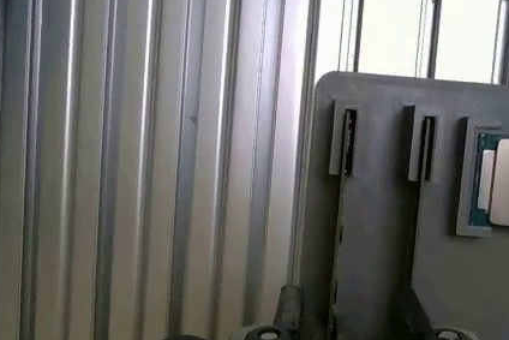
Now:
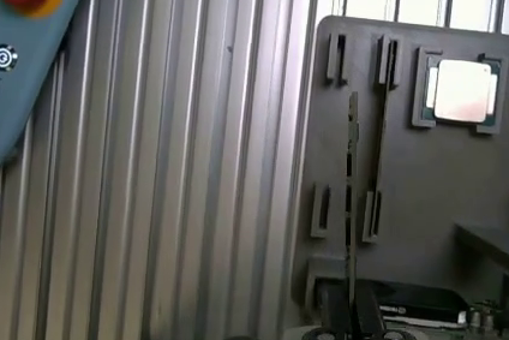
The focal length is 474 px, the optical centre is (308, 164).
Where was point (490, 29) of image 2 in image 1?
out of view
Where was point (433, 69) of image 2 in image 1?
[488, 152]
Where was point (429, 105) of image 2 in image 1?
[481, 205]
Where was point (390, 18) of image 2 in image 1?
[423, 71]
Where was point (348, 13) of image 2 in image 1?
[362, 66]
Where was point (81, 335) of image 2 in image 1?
out of view
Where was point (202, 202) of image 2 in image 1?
[160, 335]
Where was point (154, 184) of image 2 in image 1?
[93, 312]
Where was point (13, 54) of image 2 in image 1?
out of view
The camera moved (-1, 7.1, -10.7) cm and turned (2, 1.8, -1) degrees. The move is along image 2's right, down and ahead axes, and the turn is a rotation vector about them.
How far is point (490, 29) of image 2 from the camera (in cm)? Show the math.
Same point in image 1: out of view, so can't triangulate
Estimated depth ≈ 35.8 cm
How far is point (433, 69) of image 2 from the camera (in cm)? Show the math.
Same point in image 1: (488, 152)
Lens distortion: small
Without the rotation = (488, 152) rotated by (-2, -1.8, 1) degrees = (471, 172)
Disparity in y = 172 − 69 = 103 px
Pixels from centre = 172 − 164 = 8 px
Depth = (focal length × move down − pixels from centre × move ahead) ÷ disparity = (474 × 7.1 − 8 × (-10.7)) ÷ 103 = (3365.4 − (-85.6)) ÷ 103 = 3451 ÷ 103 = 33.5 cm
